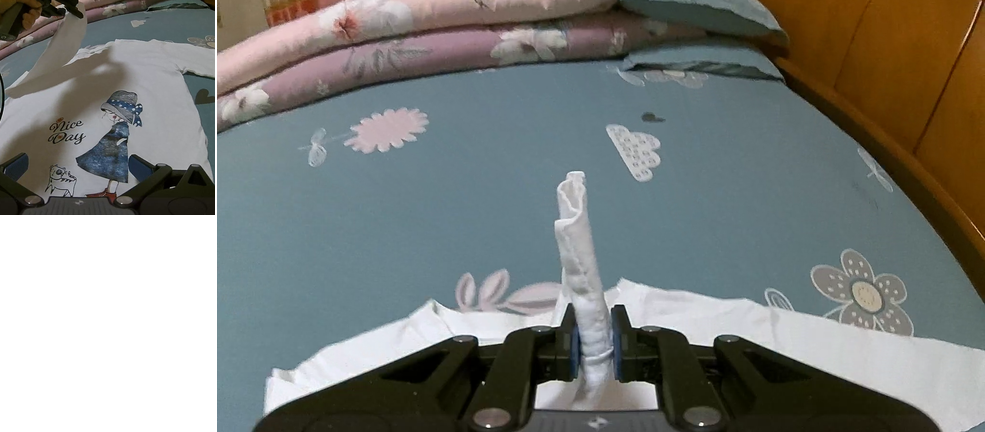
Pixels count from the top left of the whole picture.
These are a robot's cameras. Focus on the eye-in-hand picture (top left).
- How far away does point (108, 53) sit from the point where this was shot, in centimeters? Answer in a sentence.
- The distance between the lens and point (108, 53) is 41.3 cm.
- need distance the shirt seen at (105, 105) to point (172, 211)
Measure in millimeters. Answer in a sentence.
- Point (172, 211) lies at a distance from the shirt seen at (105, 105) of about 220 mm.
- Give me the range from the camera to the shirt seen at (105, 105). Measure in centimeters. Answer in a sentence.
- The camera sees the shirt seen at (105, 105) at a depth of 26.0 cm.
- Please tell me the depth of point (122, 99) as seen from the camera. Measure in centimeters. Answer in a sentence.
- Point (122, 99) has a depth from the camera of 25.9 cm.
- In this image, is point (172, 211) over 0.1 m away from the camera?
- no
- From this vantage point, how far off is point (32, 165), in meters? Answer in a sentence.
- Looking through the camera, point (32, 165) is about 0.203 m away.
